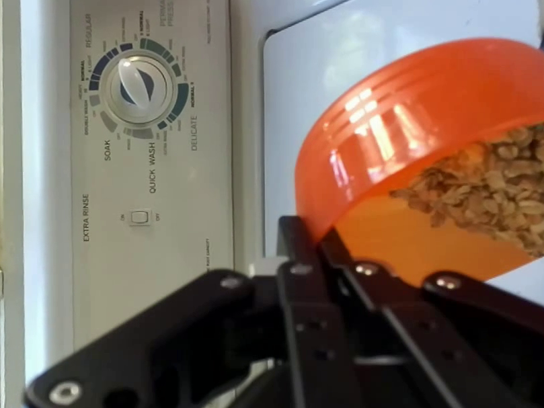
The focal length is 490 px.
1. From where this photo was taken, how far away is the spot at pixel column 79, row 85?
Close to 44.0 cm.
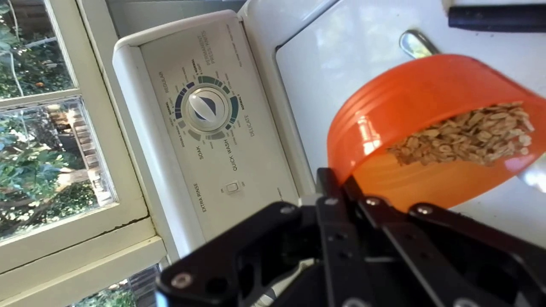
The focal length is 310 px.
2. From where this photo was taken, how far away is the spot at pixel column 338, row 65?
Close to 35.3 cm.
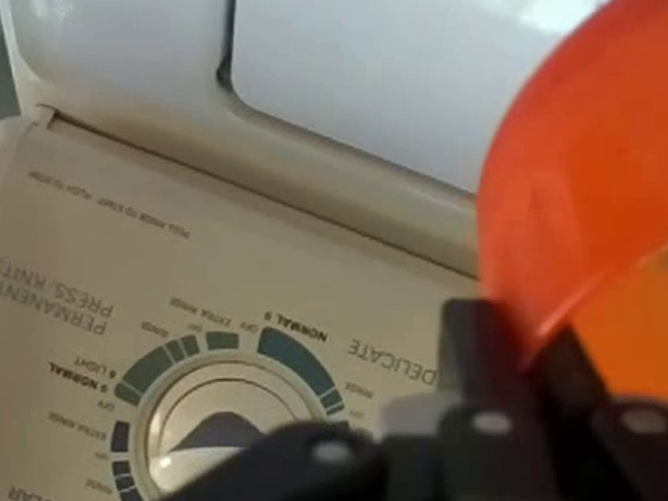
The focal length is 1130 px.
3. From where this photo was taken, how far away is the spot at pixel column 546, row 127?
Close to 16.2 cm.
